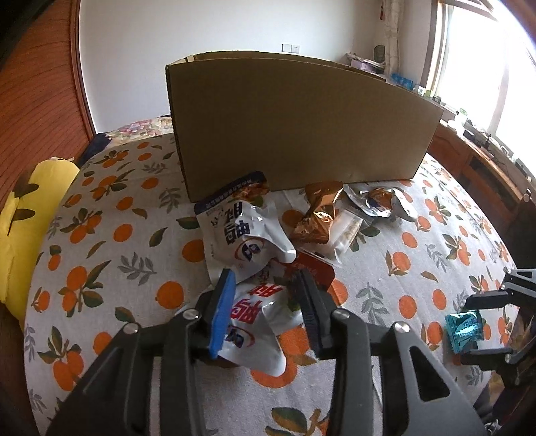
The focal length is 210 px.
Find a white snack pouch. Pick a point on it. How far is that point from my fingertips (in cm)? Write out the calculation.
Where the fingertips would meet: at (266, 275), depth ≈ 13.1 cm
White snack pouch: at (239, 223), depth ≈ 13.7 cm
Ahead = object depth - fingertip depth = 13.7 - 13.1 = 0.6 cm
Right of the fingertips ≈ -1.8 cm
Down from the fingertips ≈ -3.4 cm
Total distance = √(ahead² + right² + down²) = √(0.6² + (-1.8)² + (-3.4)²) = 3.9 cm
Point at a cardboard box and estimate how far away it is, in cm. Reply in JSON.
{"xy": [300, 120], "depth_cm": 14.4}
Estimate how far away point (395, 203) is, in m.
0.183
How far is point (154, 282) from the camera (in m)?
0.128
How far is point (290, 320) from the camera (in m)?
0.108
